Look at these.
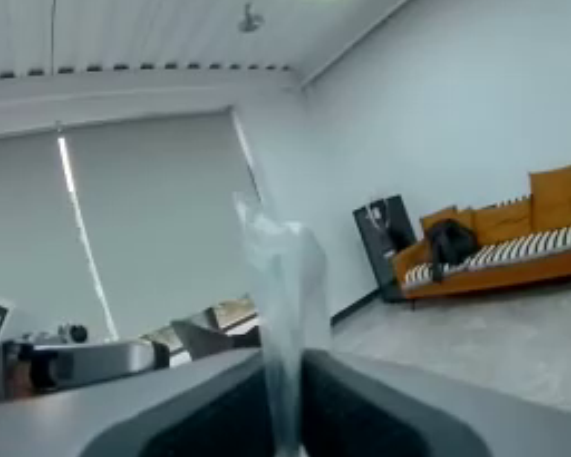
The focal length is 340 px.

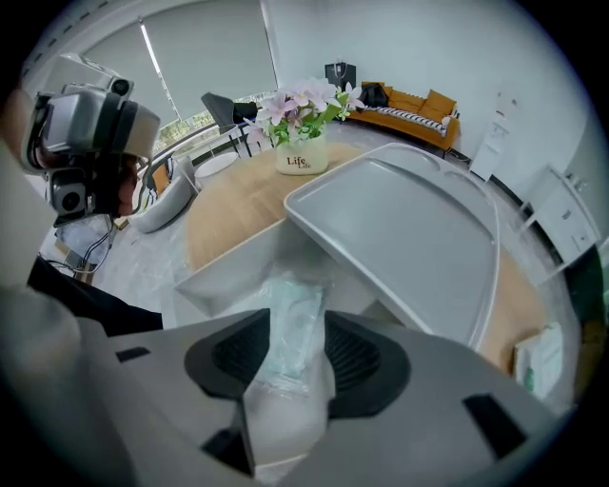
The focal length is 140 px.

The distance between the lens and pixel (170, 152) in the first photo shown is 3.17 meters.
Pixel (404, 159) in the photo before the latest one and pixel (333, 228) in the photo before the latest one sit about 1.17 meters from each other.
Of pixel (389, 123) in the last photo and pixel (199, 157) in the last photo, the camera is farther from pixel (199, 157) in the last photo.
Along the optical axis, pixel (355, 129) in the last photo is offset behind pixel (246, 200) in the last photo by 1.54 meters.
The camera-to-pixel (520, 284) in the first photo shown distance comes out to 2.42 meters.
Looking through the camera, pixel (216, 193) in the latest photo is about 0.34 meters away.
